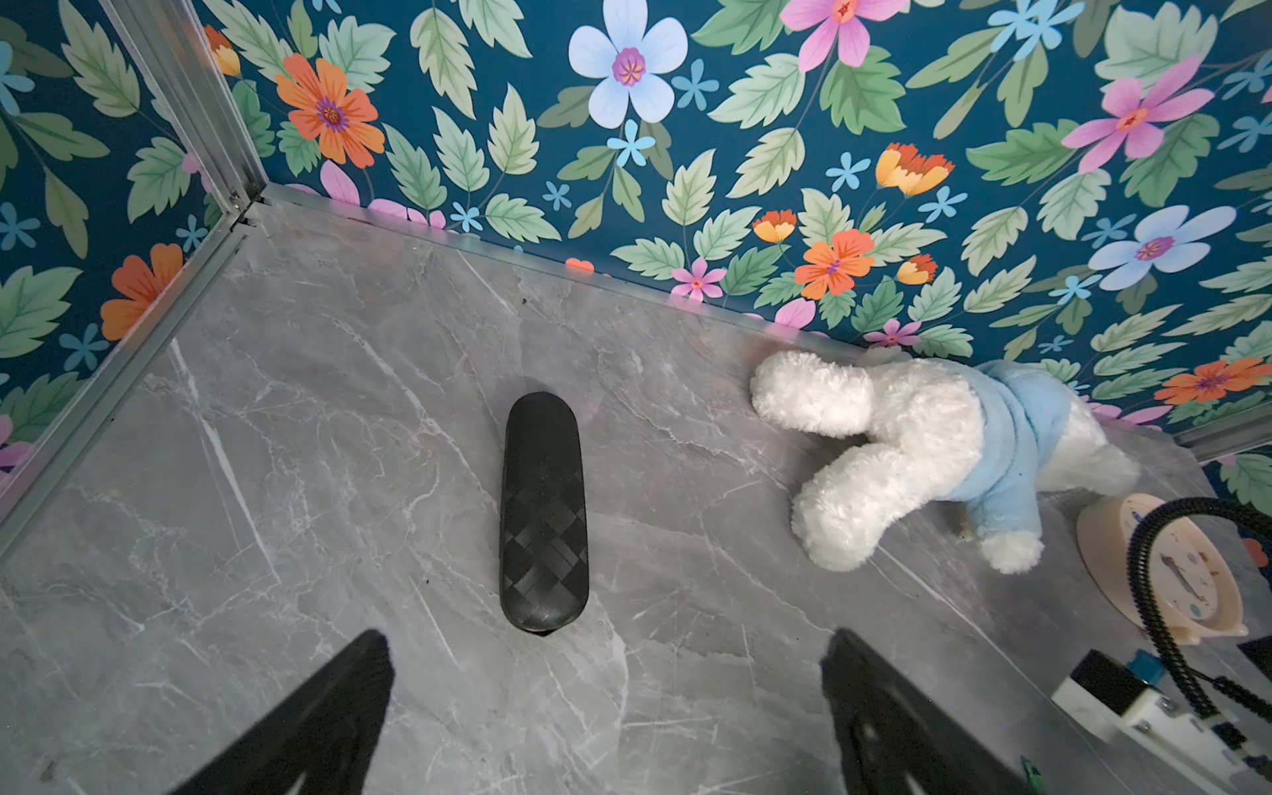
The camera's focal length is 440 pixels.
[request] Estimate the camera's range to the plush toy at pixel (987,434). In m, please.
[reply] 0.352 m
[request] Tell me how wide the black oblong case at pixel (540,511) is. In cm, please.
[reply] 5.9 cm
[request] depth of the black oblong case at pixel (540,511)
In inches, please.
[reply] 12.2 in
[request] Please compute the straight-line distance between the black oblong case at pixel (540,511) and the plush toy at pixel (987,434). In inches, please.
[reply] 13.9 in
